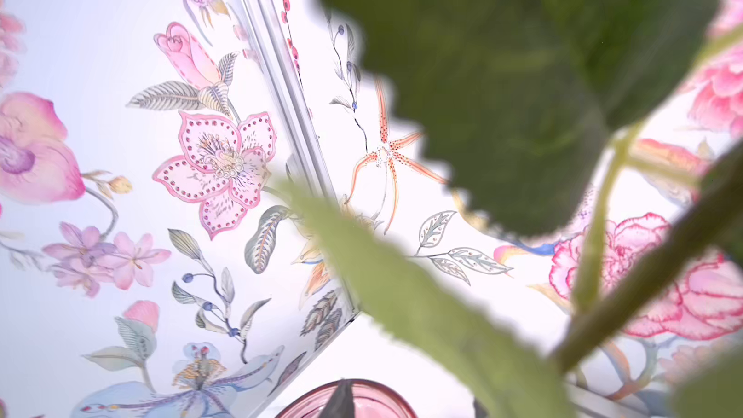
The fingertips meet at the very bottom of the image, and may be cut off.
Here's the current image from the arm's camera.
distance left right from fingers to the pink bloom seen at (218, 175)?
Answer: left: 0.268 metres
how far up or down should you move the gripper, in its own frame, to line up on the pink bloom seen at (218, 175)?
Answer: down: 0.042 metres
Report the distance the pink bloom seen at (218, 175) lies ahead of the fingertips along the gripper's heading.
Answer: 0.341 metres
